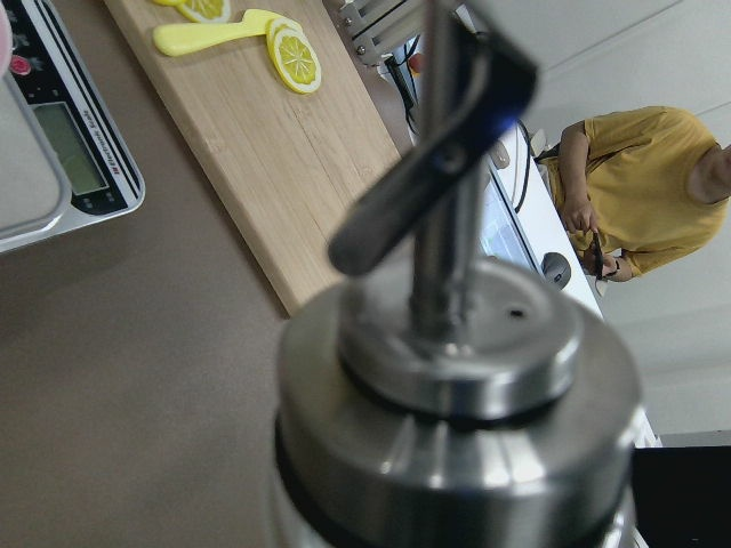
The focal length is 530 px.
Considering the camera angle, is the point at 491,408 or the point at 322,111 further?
the point at 322,111

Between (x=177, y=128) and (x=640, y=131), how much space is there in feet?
5.20

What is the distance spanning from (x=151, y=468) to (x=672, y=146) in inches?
67.84

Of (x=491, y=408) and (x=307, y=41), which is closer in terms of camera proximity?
(x=491, y=408)

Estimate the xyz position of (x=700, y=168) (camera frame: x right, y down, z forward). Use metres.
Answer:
(0.995, -0.310, 1.570)

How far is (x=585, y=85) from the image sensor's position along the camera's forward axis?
219.8 centimetres

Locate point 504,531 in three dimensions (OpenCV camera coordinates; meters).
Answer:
(0.029, 0.056, 0.113)

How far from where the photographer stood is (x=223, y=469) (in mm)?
341

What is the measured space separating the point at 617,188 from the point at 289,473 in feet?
5.74

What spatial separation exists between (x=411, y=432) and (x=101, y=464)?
239 millimetres

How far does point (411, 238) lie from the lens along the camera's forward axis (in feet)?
0.40

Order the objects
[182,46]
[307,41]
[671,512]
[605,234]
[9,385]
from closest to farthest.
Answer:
[9,385] → [182,46] → [307,41] → [671,512] → [605,234]

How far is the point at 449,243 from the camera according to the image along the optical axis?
12.3cm

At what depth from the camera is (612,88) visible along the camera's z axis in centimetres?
215.3

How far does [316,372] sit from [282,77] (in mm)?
376

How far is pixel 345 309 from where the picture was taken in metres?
0.14

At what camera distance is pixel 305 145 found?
1.514ft

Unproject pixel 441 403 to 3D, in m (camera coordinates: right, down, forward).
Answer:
(0.017, 0.030, 0.121)

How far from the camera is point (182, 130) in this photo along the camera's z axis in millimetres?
383

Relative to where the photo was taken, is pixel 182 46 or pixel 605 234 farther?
pixel 605 234

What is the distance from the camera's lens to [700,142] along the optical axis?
1.58 m

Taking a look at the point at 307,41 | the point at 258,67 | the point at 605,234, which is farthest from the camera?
the point at 605,234

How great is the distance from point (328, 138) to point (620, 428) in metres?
0.41
